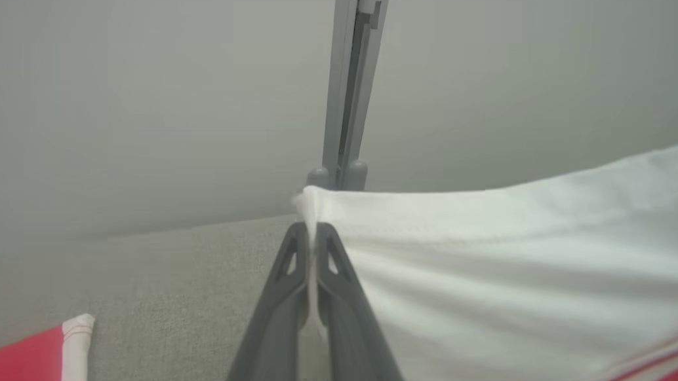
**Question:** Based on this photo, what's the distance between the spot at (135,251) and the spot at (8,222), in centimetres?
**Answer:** It comes to 44.3 cm.

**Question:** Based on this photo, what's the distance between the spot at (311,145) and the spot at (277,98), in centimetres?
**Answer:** It comes to 10.4 cm.

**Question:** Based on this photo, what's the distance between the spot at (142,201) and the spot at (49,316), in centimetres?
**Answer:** It comes to 36.2 cm.

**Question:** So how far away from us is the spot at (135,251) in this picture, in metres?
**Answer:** The camera is 0.271 m from the spot at (135,251).

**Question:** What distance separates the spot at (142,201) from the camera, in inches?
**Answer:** Roughly 21.3 in from the viewpoint.

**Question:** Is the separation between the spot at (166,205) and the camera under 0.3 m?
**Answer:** no

